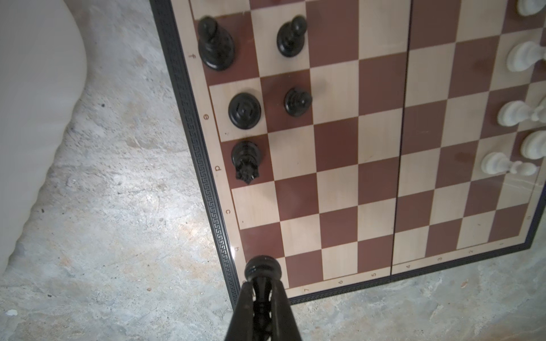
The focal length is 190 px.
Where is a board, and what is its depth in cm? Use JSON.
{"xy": [372, 203], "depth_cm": 15.1}
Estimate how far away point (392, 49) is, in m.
0.119
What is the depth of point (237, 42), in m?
0.110
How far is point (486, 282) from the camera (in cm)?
21.4
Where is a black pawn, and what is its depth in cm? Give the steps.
Pixel: (291, 38)
Endpoints: (288, 56), (294, 17)
Apparent size = √((294 − 288)² + (56 − 17)²) = 39 px
True size ≈ 2.0 cm
Distance from the camera = focal length × true size ÷ apparent size = 190 × 2.0 ÷ 39 = 9.7 cm
